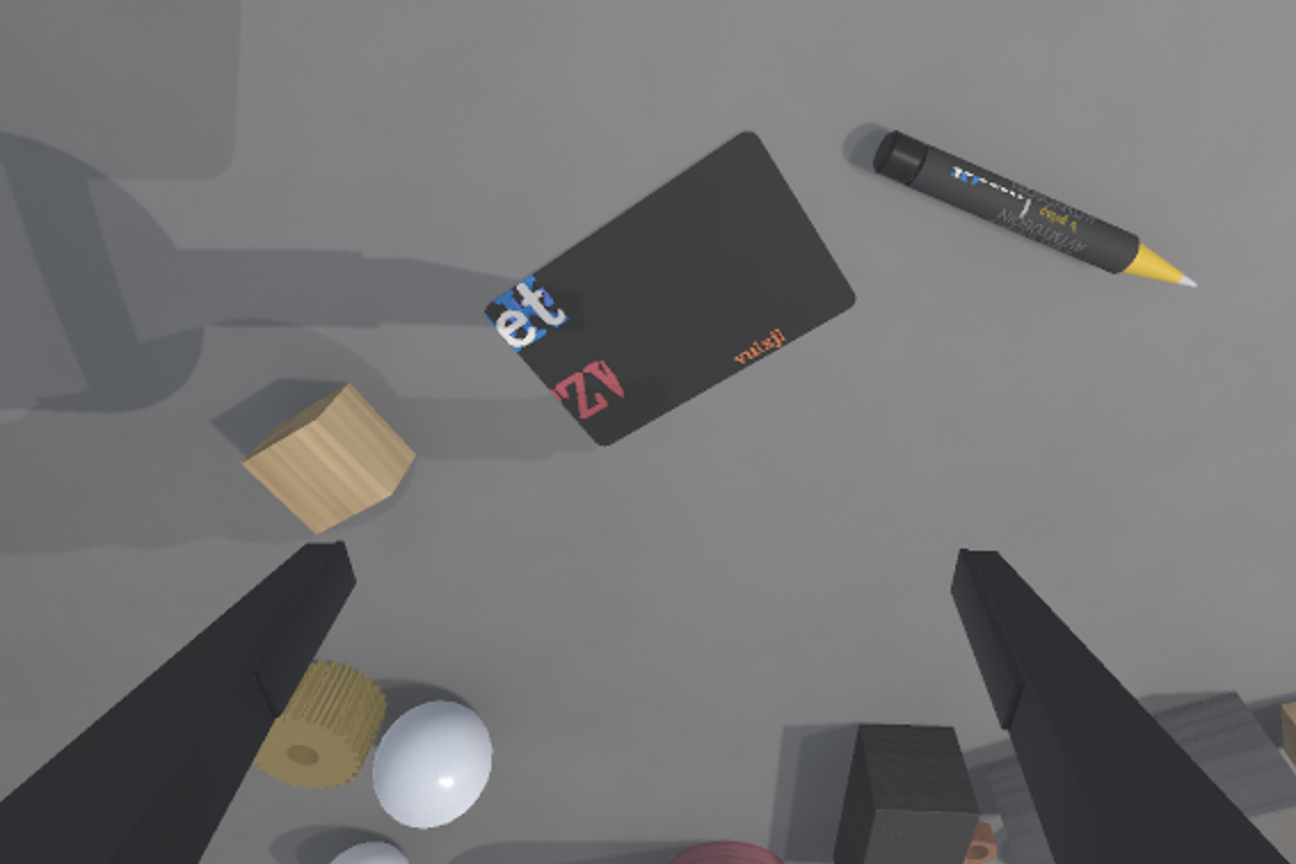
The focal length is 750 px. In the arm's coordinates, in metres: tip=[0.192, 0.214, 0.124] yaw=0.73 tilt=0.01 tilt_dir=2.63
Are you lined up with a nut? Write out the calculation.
Nut: at (981, 844)
Where the gripper would land: (675, 338)
Gap right in the image ≈ 0.121 m
Gap up in the image ≈ -0.221 m
Image right, in the arm's axes = (cos(yaw), sin(yaw)) = (cos(0.73), sin(0.73)) = (0.745, 0.667)
Image up, in the arm's axes = (-sin(yaw), cos(yaw)) = (-0.667, 0.745)
Move = gap right × image right + gap up × image up = 0.121 × (0.745, 0.667) + (-0.221) × (-0.667, 0.745) = (0.238, -0.084) m
New position = tip + move = (0.192, 0.214) + (0.238, -0.084) = (0.430, 0.130) m
Distance to move = √(0.238² + (-0.084)²) = 0.252 m
Lined up (within 0.02 m)? 0.252 ≥ 0.02, so no
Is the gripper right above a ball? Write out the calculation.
Ball: at (433, 764)
Where the gripper would land: (675, 338)
Gap right in the image ≈ -0.081 m
Gap up in the image ≈ -0.143 m
Image right, in the arm's axes = (cos(yaw), sin(yaw)) = (cos(0.73), sin(0.73)) = (0.745, 0.667)
Image up, in the arm's axes = (-sin(yaw), cos(yaw)) = (-0.667, 0.745)
Move = gap right × image right + gap up × image up = -0.081 × (0.745, 0.667) + (-0.143) × (-0.667, 0.745) = (0.035, -0.161) m
New position = tip + move = (0.192, 0.214) + (0.035, -0.161) = (0.227, 0.053) m
Distance to move = √(0.035² + (-0.161)²) = 0.165 m
Lined up (within 0.02 m)? 0.165 ≥ 0.02, so no
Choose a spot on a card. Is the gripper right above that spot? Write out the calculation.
Card: at (675, 293)
Where the gripper would land: (675, 338)
Gap right in the image ≈ 0.001 m
Gap up in the image ≈ 0.013 m
Image right, in the arm's axes = (cos(yaw), sin(yaw)) = (cos(0.73), sin(0.73)) = (0.745, 0.667)
Image up, in the arm's axes = (-sin(yaw), cos(yaw)) = (-0.667, 0.745)
Move = gap right × image right + gap up × image up = 0.001 × (0.745, 0.667) + 0.013 × (-0.667, 0.745) = (-0.008, 0.010) m
New position = tip + move = (0.192, 0.214) + (-0.008, 0.010) = (0.184, 0.224) m
Distance to move = √((-0.008)² + 0.010²) = 0.013 m
Lined up (within 0.02 m)? 0.013 < 0.02, so yes
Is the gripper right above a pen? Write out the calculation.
Pen: at (1018, 209)
Where the gripper would land: (675, 338)
Gap right in the image ≈ 0.082 m
Gap up in the image ≈ 0.039 m
Image right, in the arm's axes = (cos(yaw), sin(yaw)) = (cos(0.73), sin(0.73)) = (0.745, 0.667)
Image up, in the arm's axes = (-sin(yaw), cos(yaw)) = (-0.667, 0.745)
Move = gap right × image right + gap up × image up = 0.082 × (0.745, 0.667) + 0.039 × (-0.667, 0.745) = (0.035, 0.084) m
New position = tip + move = (0.192, 0.214) + (0.035, 0.084) = (0.227, 0.298) m
Distance to move = √(0.035² + 0.084²) = 0.091 m
Lined up (within 0.02 m)? 0.091 ≥ 0.02, so no
